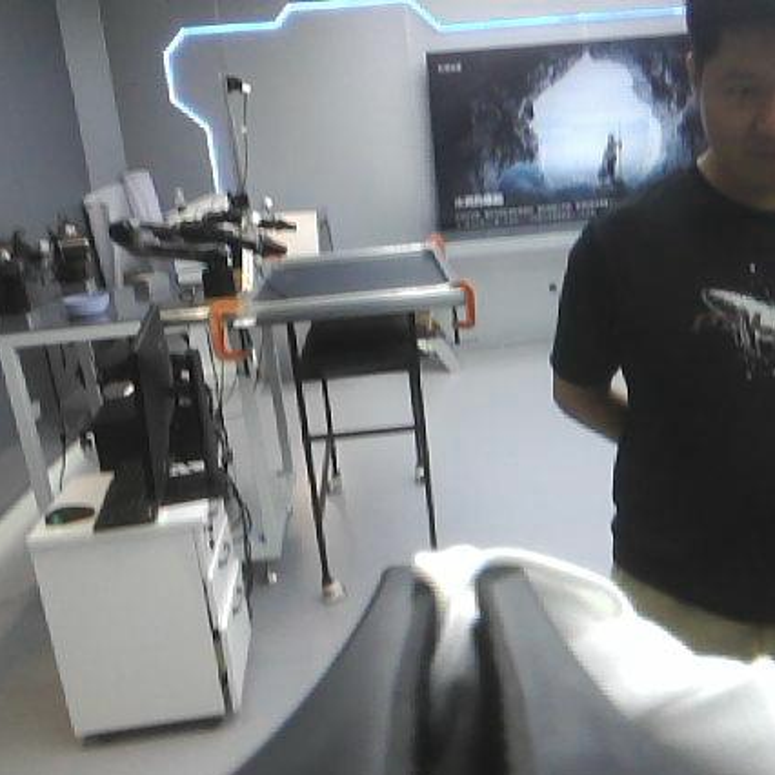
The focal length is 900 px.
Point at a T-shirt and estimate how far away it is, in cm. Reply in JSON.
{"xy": [761, 332], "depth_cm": 90.0}
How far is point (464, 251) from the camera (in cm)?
557.9
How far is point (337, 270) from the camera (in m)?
3.284
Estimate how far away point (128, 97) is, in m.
5.577
